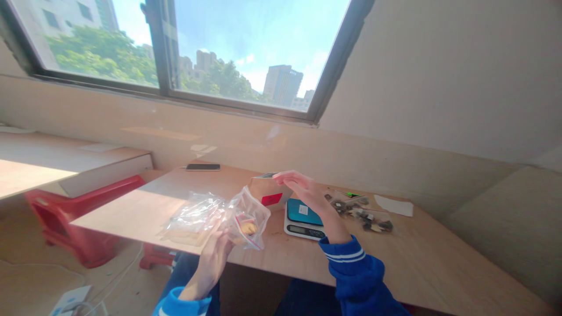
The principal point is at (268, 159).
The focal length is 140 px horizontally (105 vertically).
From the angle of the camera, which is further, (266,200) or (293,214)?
(293,214)

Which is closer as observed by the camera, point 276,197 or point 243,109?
point 276,197

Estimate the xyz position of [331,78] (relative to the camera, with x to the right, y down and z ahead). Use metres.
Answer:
(0.245, -0.417, 0.546)

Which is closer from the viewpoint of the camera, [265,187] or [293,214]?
[265,187]

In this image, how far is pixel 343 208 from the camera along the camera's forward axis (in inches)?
22.00

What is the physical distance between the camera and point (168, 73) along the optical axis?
630mm

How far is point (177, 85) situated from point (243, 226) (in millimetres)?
872

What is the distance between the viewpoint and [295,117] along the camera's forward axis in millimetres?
637

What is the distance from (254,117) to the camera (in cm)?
64.3

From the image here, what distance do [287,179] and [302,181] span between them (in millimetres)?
30

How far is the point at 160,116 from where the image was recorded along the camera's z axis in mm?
1438

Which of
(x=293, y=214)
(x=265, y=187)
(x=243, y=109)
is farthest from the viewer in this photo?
(x=243, y=109)

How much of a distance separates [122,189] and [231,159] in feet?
1.822

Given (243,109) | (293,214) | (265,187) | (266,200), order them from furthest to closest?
(243,109) > (293,214) > (266,200) > (265,187)

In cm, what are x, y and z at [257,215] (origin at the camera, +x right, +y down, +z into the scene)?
(-2.5, 16.7, 31.3)

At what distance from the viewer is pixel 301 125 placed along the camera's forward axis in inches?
25.10

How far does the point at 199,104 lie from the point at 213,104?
0.227 ft

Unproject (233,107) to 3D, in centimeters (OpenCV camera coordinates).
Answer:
(-15.9, -31.3, 63.4)

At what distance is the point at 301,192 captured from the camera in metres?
0.262

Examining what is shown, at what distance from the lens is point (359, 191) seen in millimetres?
724

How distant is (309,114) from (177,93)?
624 millimetres

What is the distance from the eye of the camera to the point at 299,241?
0.408 metres

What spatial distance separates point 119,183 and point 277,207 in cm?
79.7
